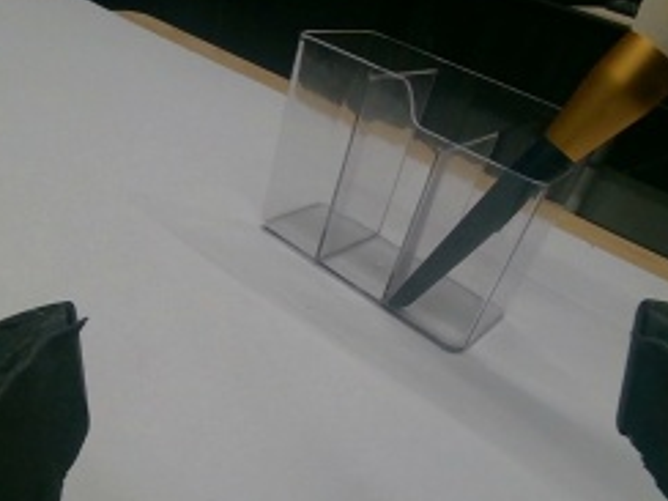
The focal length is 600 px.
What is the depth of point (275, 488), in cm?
19.0
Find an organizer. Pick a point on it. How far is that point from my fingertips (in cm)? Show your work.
Where the fingertips would meet: at (344, 322), depth ~ 11.2 cm
Organizer: at (409, 130), depth ~ 24.3 cm
Ahead = object depth - fingertip depth = 24.3 - 11.2 = 13.1 cm
Right of the fingertips ~ 3.7 cm
Down from the fingertips ~ -7.1 cm
Distance = sqrt(ahead**2 + right**2 + down**2) = sqrt(13.1**2 + 3.7**2 + (-7.1)**2) = 15.4 cm
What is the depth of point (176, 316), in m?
0.247
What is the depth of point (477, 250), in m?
0.243
